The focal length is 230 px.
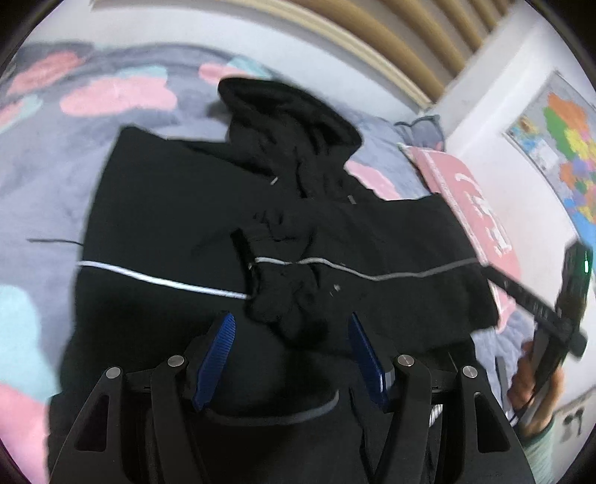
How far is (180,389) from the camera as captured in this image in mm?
61

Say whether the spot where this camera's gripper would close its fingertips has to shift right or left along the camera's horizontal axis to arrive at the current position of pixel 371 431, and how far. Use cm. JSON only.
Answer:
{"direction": "right", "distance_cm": 6.6}

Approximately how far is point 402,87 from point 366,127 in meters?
0.301

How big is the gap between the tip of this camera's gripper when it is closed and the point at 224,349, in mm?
48

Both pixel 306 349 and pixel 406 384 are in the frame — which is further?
pixel 306 349

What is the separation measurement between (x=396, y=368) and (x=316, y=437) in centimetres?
10.9

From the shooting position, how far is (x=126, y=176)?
158 mm

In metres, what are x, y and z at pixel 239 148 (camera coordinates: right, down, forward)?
(-0.065, -0.127, 0.249)

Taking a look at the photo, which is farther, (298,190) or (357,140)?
(357,140)

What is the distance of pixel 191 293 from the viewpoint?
150mm

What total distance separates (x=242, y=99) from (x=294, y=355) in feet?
1.202

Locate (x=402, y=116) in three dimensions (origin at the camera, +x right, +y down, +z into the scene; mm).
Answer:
(490, -626, 821)

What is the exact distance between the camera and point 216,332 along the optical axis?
0.304ft

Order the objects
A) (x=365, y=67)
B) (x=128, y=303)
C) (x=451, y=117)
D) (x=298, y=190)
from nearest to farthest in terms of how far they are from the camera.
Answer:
(x=128, y=303), (x=298, y=190), (x=365, y=67), (x=451, y=117)

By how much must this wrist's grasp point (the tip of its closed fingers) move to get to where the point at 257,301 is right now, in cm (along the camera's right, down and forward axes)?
(-2.5, -0.3, 2.6)

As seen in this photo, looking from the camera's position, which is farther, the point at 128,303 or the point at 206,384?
the point at 128,303

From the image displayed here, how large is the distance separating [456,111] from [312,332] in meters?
1.108

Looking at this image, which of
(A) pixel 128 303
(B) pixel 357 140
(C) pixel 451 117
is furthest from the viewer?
(C) pixel 451 117

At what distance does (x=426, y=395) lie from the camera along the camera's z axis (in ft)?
0.176

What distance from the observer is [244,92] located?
302 millimetres

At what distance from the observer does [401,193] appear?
0.521 metres

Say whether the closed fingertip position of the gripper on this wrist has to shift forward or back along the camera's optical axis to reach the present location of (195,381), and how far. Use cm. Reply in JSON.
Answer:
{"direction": "back", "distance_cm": 6.6}

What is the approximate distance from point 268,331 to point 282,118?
346 mm

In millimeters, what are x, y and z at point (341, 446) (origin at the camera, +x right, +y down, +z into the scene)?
(36, 146, 128)

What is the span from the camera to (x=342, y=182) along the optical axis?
1.101ft

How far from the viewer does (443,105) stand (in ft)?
2.344

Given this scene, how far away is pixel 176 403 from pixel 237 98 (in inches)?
15.14
